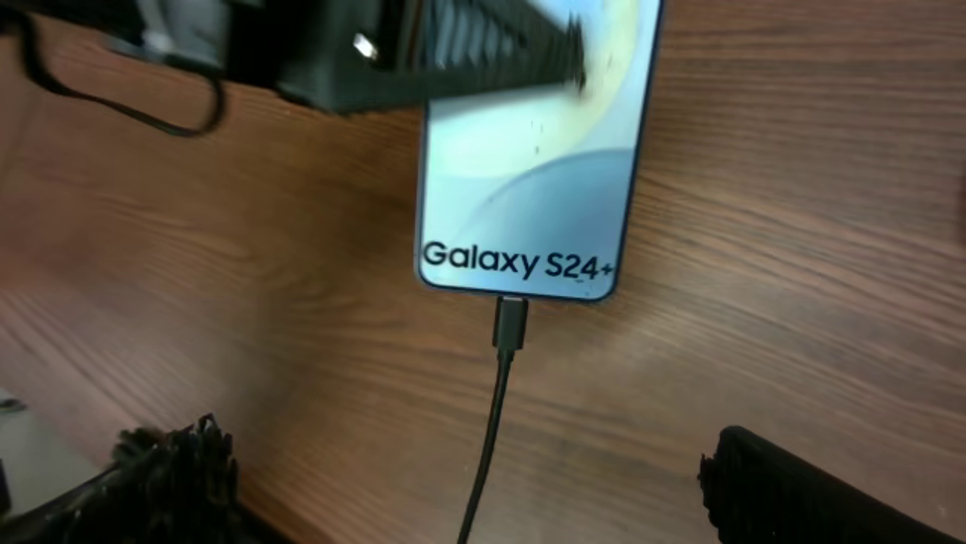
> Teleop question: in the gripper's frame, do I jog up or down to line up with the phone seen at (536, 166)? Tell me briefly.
Move the gripper up.
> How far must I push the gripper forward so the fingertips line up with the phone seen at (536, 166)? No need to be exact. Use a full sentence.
The forward distance from the fingertips along the gripper's pointing direction to the phone seen at (536, 166) is 9 cm.
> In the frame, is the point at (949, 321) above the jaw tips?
Yes.
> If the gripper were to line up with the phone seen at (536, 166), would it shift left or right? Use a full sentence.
In the photo, the phone seen at (536, 166) is found to the right of the gripper.
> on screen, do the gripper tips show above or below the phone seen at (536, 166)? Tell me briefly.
In the picture, the gripper tips are below the phone seen at (536, 166).
